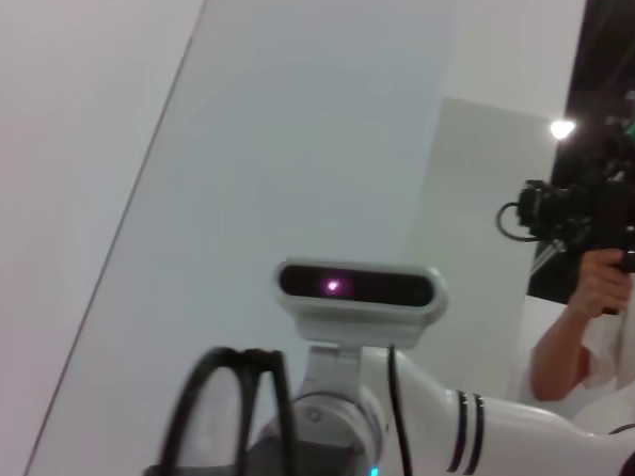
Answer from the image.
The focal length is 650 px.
pixel column 479, row 94 to pixel column 141, row 358 depth separation - 1325 millimeters
measured depth of pixel column 299, row 92 - 970 millimeters
pixel column 347, row 57 distance from lens - 996 millimeters
pixel column 137, row 58 depth estimate - 828 millimeters
3D distance between pixel column 140, row 212 and pixel column 137, row 58 - 205 millimeters
